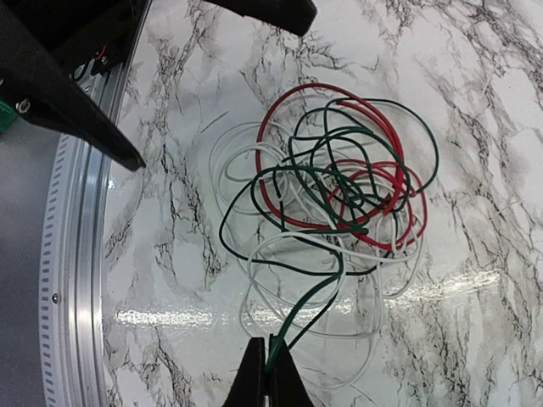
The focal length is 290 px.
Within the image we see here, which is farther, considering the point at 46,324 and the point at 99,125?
the point at 46,324

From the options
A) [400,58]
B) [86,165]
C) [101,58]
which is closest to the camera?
[400,58]

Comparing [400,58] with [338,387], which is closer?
[338,387]

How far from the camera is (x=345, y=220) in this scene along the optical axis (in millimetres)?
169

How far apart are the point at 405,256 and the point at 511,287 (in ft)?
0.238

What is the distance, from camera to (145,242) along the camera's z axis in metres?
0.219

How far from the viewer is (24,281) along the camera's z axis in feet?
0.923

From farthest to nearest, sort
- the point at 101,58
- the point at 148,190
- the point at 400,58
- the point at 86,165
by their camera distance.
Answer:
the point at 101,58
the point at 86,165
the point at 148,190
the point at 400,58

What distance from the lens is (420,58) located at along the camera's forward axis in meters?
0.187

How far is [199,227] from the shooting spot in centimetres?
20.5

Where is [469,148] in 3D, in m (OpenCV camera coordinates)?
(0.134, -0.034, 0.156)

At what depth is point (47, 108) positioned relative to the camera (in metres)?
0.087

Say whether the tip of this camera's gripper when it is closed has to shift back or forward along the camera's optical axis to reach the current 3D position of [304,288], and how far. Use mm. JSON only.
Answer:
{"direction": "forward", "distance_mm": 75}

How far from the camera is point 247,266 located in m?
0.184

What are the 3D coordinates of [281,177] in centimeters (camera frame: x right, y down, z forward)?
(1.1, -1.6, 19.5)

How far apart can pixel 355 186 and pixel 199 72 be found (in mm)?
187

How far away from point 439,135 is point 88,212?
31.1cm

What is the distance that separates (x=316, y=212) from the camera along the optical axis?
180 millimetres

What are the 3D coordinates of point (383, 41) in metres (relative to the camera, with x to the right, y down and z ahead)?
(0.098, -0.131, 0.202)

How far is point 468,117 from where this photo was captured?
0.162 m

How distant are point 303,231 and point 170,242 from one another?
0.332 ft

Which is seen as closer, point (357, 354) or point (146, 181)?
point (357, 354)

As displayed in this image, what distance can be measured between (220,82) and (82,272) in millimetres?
221

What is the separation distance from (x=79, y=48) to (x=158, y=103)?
0.550 feet

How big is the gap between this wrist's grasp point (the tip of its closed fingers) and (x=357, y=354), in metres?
0.081

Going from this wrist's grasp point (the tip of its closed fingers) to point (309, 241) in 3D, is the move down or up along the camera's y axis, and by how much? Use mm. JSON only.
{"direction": "up", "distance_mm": 28}

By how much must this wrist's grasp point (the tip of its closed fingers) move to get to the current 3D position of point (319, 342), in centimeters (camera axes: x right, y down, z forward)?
(3.1, 3.0, 6.1)
